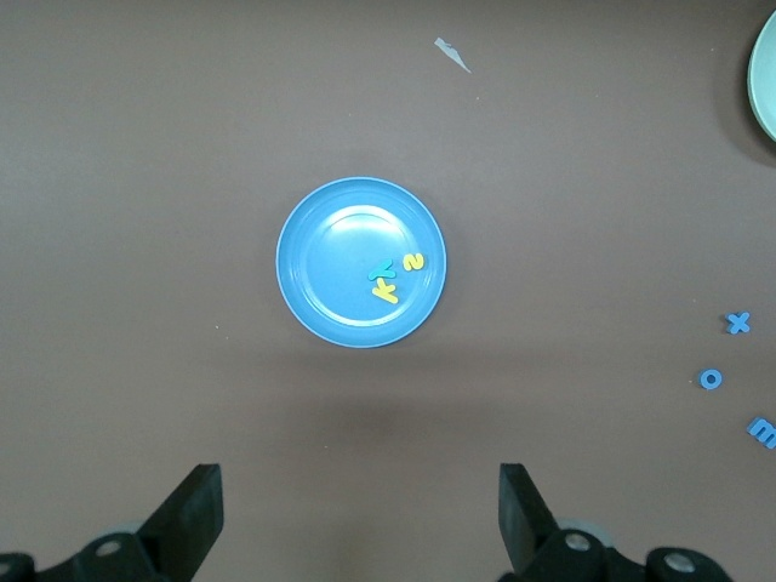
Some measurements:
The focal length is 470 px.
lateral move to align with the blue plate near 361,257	left: 2.6 centimetres
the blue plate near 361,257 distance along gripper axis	40.4 centimetres
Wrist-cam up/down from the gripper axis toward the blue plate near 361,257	up
